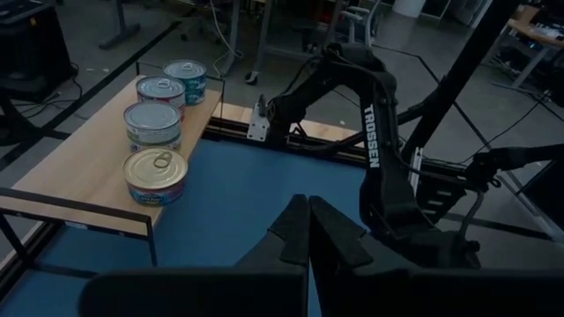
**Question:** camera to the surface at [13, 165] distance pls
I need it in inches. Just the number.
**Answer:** 61.0

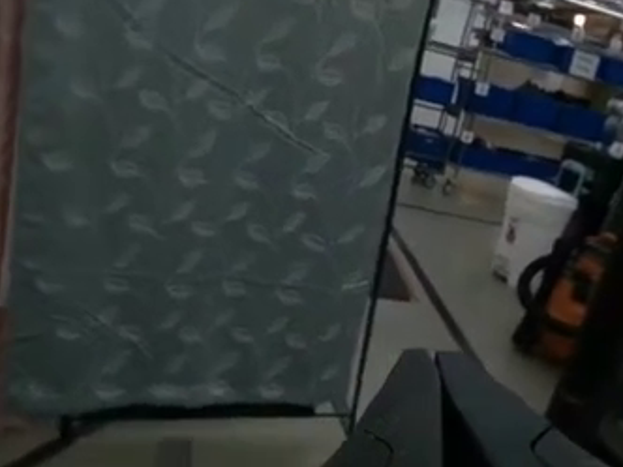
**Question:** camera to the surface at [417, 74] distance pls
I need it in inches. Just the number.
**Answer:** 60.3

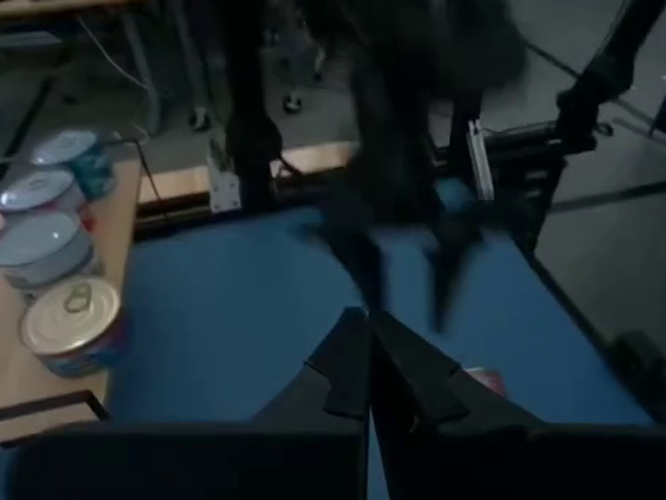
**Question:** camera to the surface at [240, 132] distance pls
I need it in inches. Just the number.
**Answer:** 25.7

